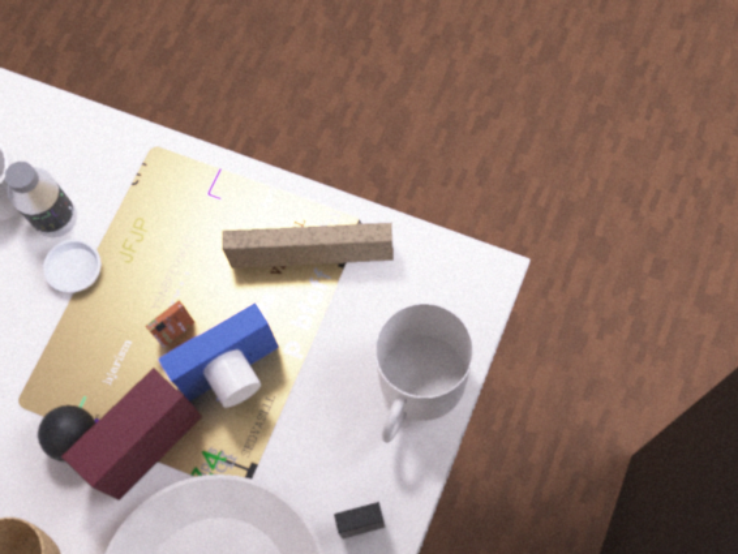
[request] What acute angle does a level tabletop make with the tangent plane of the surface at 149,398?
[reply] approximately 0°
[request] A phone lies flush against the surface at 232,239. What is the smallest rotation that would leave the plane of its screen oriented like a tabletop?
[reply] approximately 0°
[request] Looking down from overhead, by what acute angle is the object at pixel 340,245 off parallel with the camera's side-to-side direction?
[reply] approximately 2°
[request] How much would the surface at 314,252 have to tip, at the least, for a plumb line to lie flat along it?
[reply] approximately 0°
